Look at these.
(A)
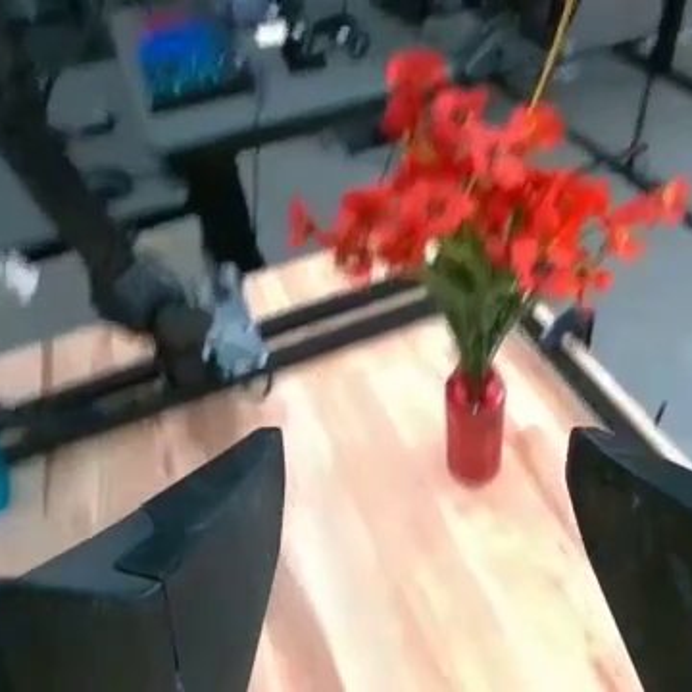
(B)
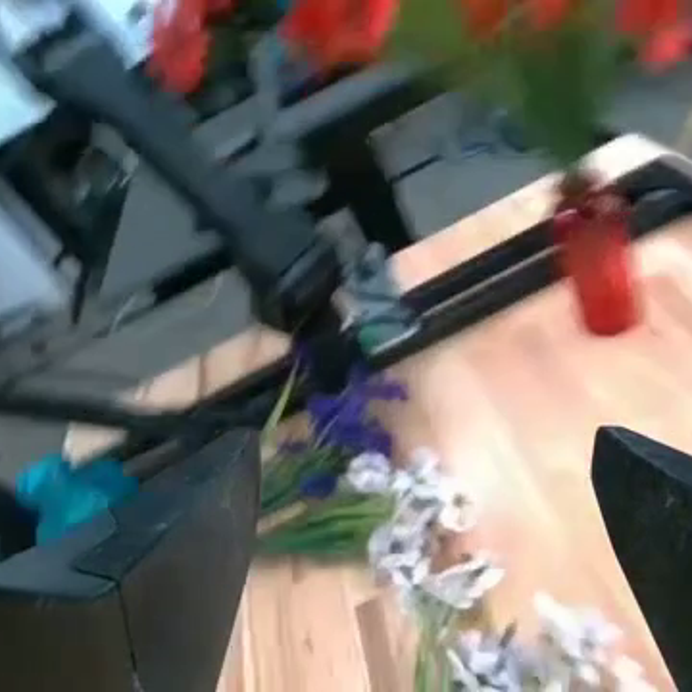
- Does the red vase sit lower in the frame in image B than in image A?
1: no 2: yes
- 1
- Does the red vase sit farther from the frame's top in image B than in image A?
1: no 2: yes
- 1
